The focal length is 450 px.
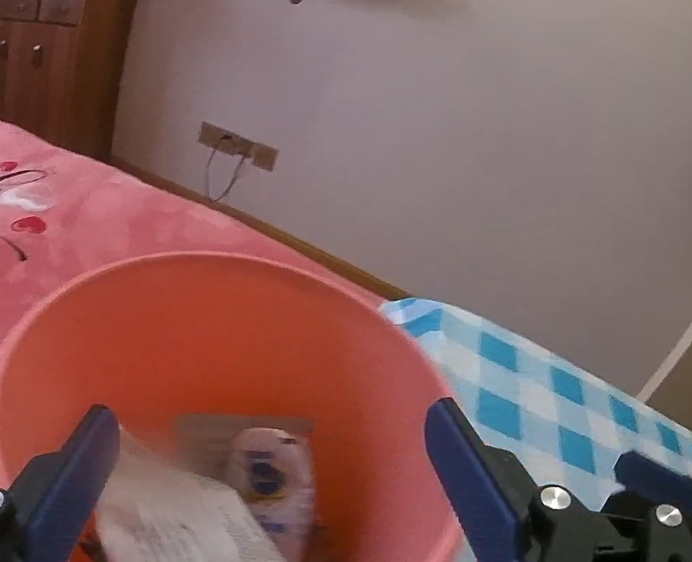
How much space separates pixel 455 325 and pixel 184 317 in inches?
14.49

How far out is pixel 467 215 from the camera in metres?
1.49

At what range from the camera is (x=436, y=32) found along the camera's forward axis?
125.5 centimetres

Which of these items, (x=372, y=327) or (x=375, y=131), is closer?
(x=372, y=327)

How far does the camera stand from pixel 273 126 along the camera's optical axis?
155.8 centimetres

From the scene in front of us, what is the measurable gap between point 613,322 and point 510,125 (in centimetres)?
81.6

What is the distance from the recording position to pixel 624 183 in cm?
126.2

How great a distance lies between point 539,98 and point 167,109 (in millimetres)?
1428

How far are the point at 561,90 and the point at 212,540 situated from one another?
1.48 metres

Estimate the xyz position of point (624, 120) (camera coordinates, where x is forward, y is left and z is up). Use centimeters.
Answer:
(117.9, -93.7, 51.5)

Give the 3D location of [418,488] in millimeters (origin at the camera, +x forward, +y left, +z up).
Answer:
(201, -39, -101)

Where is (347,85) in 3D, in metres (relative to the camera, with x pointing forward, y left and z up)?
(1.419, -0.023, 0.666)

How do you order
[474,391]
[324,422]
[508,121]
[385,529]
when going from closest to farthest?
[385,529]
[324,422]
[474,391]
[508,121]

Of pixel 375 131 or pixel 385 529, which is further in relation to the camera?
pixel 375 131

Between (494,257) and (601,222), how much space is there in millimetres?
421

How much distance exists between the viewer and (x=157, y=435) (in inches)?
10.07

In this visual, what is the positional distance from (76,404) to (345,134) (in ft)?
4.68

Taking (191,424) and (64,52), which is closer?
(191,424)

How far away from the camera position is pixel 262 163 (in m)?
1.64

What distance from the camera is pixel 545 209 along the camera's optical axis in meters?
1.39

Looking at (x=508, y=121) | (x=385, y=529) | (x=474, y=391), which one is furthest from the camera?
(x=508, y=121)

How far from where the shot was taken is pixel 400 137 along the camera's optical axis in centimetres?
144.7

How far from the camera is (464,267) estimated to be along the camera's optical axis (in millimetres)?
1574
